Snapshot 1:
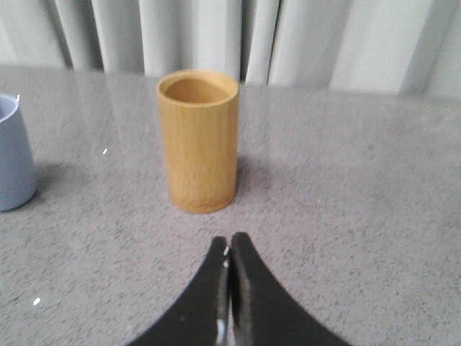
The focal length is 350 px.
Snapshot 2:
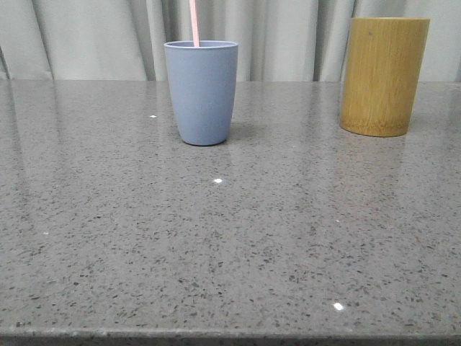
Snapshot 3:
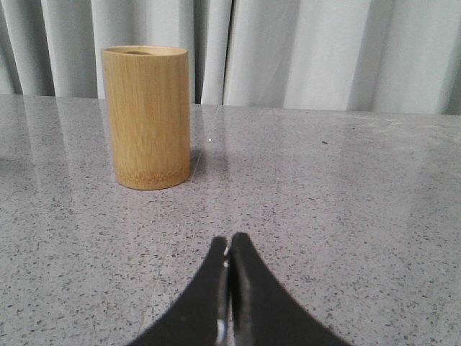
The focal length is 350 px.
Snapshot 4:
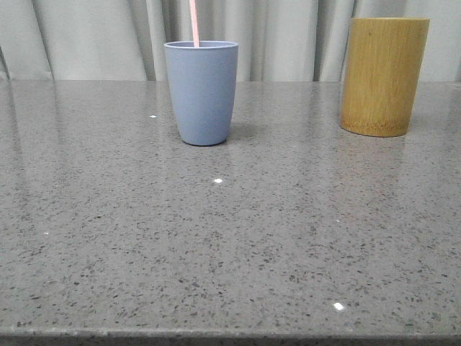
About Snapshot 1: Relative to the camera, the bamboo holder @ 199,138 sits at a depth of 32.8 cm.
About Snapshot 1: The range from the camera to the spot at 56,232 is 35.8 cm.
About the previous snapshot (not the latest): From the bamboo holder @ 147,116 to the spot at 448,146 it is 42.7 cm.
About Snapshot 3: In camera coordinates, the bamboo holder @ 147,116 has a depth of 32.0 cm.
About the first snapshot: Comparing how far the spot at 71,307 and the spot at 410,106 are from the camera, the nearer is the spot at 71,307.
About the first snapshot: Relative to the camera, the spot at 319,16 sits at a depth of 60.4 cm.
